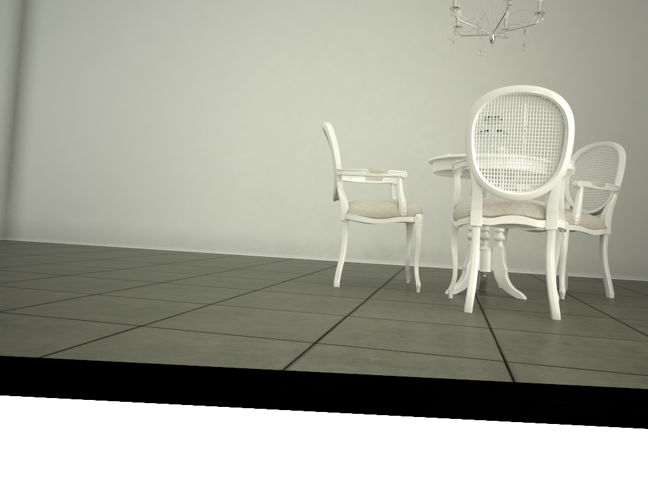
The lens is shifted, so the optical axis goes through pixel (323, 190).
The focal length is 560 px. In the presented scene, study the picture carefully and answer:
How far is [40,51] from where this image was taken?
7.02 m

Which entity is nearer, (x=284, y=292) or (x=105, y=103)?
(x=284, y=292)

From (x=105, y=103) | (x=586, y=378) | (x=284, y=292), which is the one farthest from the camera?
(x=105, y=103)

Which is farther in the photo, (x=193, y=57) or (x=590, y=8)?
(x=193, y=57)

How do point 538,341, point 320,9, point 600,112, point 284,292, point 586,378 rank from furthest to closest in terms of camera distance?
1. point 320,9
2. point 600,112
3. point 284,292
4. point 538,341
5. point 586,378

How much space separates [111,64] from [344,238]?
4.64 metres

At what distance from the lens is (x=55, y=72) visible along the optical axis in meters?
6.95

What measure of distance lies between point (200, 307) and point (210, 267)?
6.76 feet

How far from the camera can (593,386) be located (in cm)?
181

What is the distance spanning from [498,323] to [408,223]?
61.9 inches

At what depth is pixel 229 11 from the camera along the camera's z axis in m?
6.50

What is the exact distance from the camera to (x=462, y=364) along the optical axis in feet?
5.25

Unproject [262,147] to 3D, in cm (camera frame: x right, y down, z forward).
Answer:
(-69, -48, 629)

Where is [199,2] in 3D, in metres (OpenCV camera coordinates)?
(-1.47, -2.22, 6.59)

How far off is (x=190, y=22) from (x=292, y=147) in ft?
6.48

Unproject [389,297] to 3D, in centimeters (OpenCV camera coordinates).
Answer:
(36, 59, 309)

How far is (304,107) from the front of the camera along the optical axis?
6221mm

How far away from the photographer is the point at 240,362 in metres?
1.49

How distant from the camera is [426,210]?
5.85 metres

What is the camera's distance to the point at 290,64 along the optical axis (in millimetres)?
6290

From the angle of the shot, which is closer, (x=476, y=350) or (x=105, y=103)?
(x=476, y=350)

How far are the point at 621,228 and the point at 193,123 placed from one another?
468cm

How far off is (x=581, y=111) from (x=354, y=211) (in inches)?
131
